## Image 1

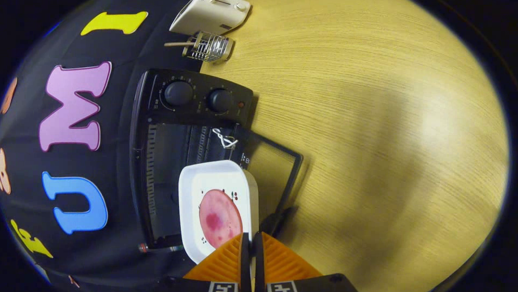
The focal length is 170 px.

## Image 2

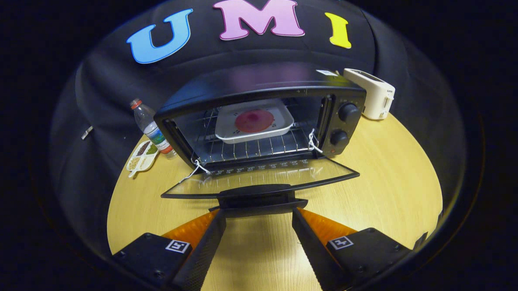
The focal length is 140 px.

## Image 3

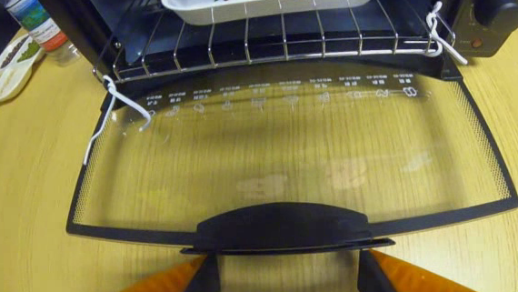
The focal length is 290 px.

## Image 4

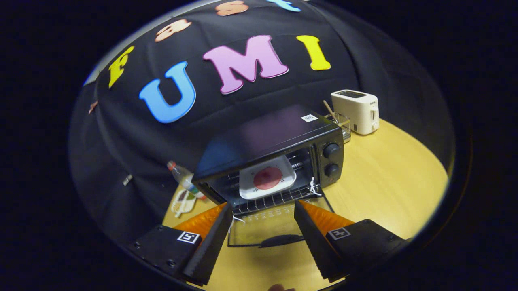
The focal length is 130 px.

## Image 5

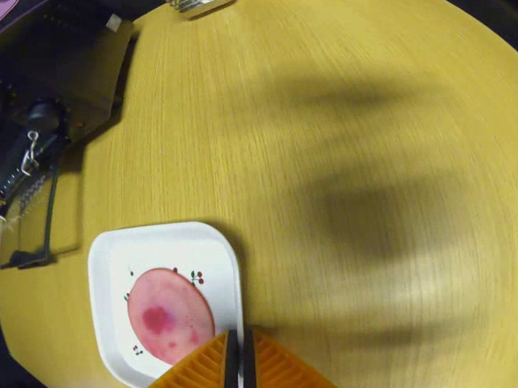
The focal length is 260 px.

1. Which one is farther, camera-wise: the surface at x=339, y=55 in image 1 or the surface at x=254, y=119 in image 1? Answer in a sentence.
Between the surface at x=254, y=119 in image 1 and the surface at x=339, y=55 in image 1, the one that lies farther from the camera is the surface at x=254, y=119 in image 1.
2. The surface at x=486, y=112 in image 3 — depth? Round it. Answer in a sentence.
The surface at x=486, y=112 in image 3 is at a depth of 7 inches.
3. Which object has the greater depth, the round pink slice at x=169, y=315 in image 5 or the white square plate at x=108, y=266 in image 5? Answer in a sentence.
Depth comparison of the round pink slice at x=169, y=315 in image 5 and the white square plate at x=108, y=266 in image 5: the farther is the white square plate.
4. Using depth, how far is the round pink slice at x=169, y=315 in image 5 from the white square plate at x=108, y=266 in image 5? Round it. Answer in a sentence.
The round pink slice at x=169, y=315 in image 5 and the white square plate at x=108, y=266 in image 5 are 3 inches apart.
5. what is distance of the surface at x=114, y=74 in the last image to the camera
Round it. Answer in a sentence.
The estimated depth of the surface at x=114, y=74 in the last image from the camera is 10 inches.
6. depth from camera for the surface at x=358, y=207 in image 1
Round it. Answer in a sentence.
In camera coordinates, the surface at x=358, y=207 in image 1 has a depth of 7 inches.
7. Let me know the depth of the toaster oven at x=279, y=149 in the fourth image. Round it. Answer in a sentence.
The estimated depth of the toaster oven at x=279, y=149 in the fourth image from the camera is 9 inches.
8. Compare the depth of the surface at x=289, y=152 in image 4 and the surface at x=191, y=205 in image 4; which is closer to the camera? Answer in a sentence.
When the surface at x=289, y=152 in image 4 and the surface at x=191, y=205 in image 4 are compared by distance to the camera, the closer is the surface at x=289, y=152 in image 4.
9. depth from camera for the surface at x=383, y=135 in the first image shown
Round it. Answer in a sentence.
Along the camera's viewing axis, the surface at x=383, y=135 in the first image shown is 6 inches out.
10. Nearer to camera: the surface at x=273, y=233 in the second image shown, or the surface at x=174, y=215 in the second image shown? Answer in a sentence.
In the comparison between the surface at x=273, y=233 in the second image shown and the surface at x=174, y=215 in the second image shown, the closer to the camera is the surface at x=273, y=233 in the second image shown.
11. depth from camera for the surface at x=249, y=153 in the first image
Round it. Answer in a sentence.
The picture puts the surface at x=249, y=153 in the first image at a depth of 12 inches.
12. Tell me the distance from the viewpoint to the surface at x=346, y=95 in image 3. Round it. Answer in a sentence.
The picture puts the surface at x=346, y=95 in image 3 at a depth of 8 inches.
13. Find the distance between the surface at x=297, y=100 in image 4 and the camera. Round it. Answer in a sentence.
The camera sees the surface at x=297, y=100 in image 4 at a depth of 24 inches.
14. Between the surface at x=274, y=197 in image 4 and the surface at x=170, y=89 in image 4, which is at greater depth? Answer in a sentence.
Of the pair the surface at x=274, y=197 in image 4 and the surface at x=170, y=89 in image 4, the one farther out is the surface at x=170, y=89 in image 4.
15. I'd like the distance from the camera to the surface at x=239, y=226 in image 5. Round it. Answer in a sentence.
Measured from the camera, the surface at x=239, y=226 in image 5 is 7 inches away.
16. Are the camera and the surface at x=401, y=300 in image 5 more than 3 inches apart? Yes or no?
Yes
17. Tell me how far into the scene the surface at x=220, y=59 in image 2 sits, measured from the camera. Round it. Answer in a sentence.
Measured from the camera, the surface at x=220, y=59 in image 2 is 18 inches away.
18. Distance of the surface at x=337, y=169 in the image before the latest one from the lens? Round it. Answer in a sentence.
The range from the camera to the surface at x=337, y=169 in the image before the latest one is 10 inches.
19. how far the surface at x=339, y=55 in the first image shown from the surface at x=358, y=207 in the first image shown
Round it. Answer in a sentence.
The real-world distance between the surface at x=339, y=55 in the first image shown and the surface at x=358, y=207 in the first image shown is approximately 9 inches.
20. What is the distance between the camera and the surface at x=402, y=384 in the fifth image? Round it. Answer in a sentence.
Along the camera's viewing axis, the surface at x=402, y=384 in the fifth image is 4 inches out.
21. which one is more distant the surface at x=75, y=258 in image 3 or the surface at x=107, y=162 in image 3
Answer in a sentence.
Of the surface at x=75, y=258 in image 3 and the surface at x=107, y=162 in image 3, the more distant from the viewpoint is the surface at x=107, y=162 in image 3.
